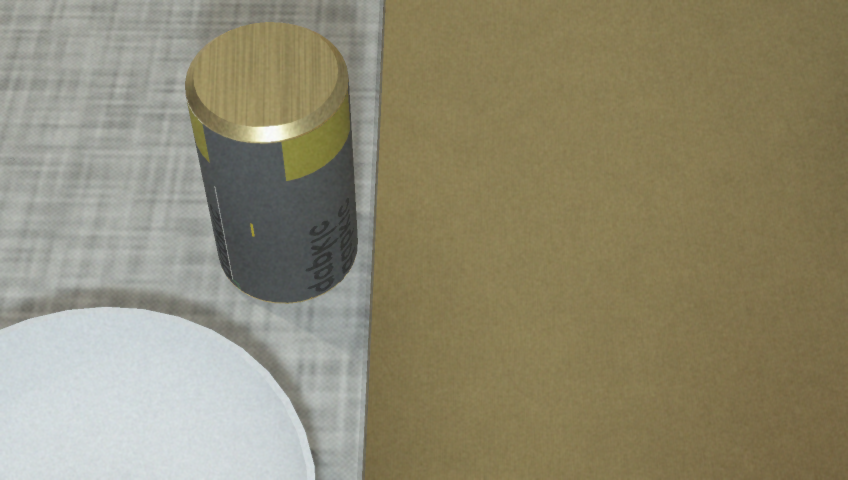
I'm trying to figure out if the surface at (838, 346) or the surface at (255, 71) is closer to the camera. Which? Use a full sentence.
Between the surface at (255, 71) and the surface at (838, 346), the nearer to the camera turns out to be the surface at (255, 71).
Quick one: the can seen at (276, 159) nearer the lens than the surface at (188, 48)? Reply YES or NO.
YES
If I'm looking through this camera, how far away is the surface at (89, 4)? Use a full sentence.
Relative to the camera, the surface at (89, 4) sits at a depth of 72.5 centimetres.
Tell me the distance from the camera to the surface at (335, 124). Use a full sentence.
The distance from the camera to the surface at (335, 124) is 52.7 centimetres.
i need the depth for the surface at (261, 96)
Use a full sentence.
The surface at (261, 96) lies at roughly 52.0 centimetres from the camera.
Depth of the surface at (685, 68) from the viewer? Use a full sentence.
The surface at (685, 68) is at a depth of 180.2 centimetres.
